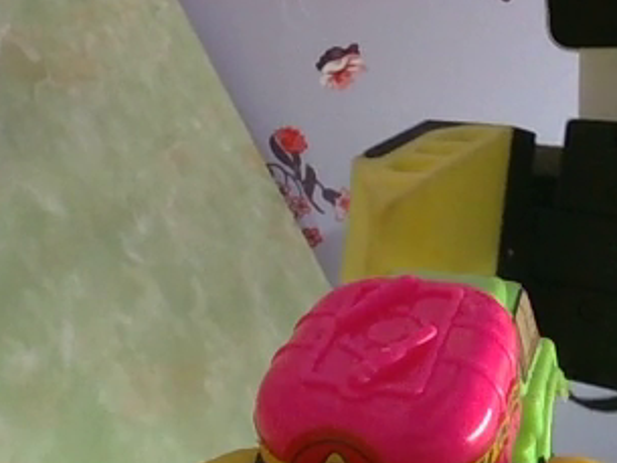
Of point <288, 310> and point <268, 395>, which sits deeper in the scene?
Point <288, 310>.
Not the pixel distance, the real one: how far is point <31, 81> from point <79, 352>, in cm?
14.9 centimeters.
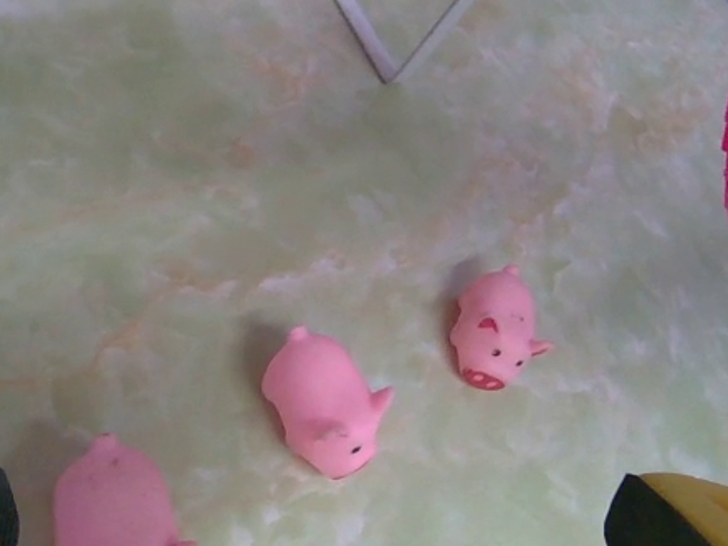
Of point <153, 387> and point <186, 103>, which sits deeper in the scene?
Point <186, 103>.
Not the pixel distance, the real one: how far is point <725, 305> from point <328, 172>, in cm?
25.4 centimeters.
